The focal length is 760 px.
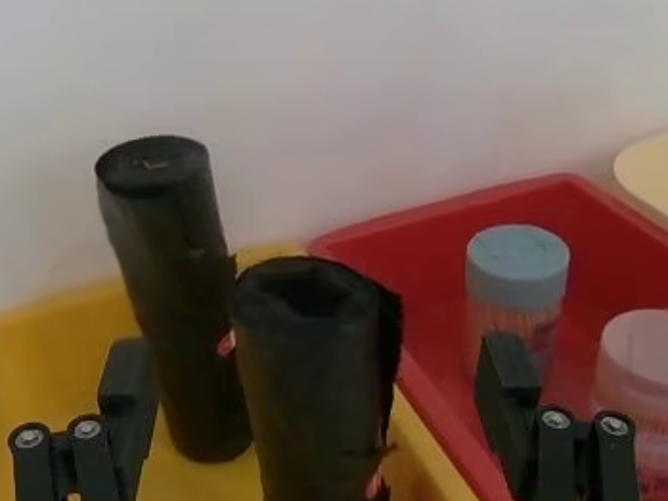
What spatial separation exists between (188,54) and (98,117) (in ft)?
0.17

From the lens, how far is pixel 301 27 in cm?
38.3

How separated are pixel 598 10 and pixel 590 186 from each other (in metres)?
0.10

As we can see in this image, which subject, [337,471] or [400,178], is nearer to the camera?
[337,471]

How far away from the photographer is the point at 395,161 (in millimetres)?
446

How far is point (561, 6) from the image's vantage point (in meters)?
0.45

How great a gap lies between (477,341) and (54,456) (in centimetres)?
29.7

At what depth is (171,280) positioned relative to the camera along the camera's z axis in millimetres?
313

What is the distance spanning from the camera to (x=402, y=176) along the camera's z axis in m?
0.45

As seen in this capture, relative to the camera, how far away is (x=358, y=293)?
8.99 inches

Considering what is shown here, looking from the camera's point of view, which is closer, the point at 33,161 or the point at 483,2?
the point at 33,161

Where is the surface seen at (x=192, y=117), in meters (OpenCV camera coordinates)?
(-0.071, -0.066, 0.380)

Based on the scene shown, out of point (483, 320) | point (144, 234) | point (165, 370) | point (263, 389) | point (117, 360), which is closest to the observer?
point (117, 360)

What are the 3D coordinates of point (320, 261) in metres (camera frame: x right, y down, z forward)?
(-0.005, 0.004, 0.243)

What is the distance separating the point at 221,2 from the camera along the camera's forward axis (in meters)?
0.36

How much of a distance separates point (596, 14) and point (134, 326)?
12.75 inches

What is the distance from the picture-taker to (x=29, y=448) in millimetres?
141

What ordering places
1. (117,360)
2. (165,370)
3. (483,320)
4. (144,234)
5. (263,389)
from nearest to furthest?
(117,360), (263,389), (144,234), (165,370), (483,320)

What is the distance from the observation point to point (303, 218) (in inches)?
17.31

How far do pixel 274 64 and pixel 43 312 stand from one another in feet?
0.59

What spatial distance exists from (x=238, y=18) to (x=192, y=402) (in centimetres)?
18.6

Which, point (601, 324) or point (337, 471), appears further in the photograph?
point (601, 324)

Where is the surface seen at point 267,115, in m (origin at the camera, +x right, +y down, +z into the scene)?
(-0.035, -0.070, 0.397)
